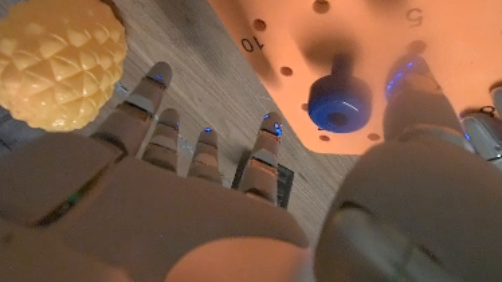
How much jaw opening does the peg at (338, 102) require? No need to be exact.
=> Approximately 3cm.
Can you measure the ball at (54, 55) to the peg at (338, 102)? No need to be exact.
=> Approximately 16cm.
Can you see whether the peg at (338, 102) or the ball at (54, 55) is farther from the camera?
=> The ball.
